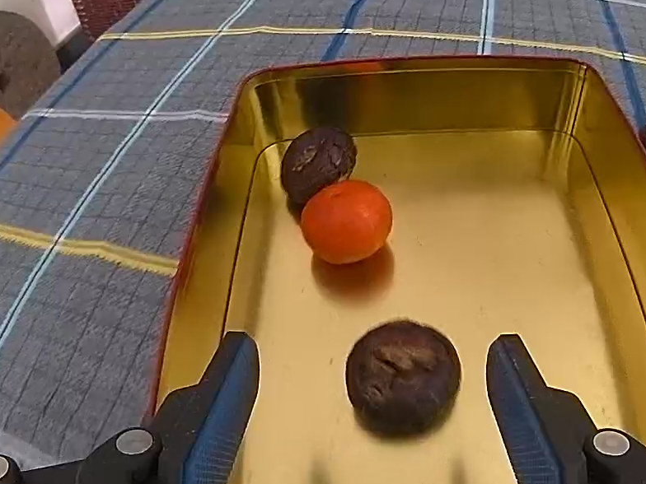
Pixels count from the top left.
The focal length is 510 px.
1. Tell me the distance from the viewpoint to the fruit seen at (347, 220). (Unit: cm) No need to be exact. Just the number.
20
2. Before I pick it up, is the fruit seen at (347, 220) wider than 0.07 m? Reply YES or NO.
NO
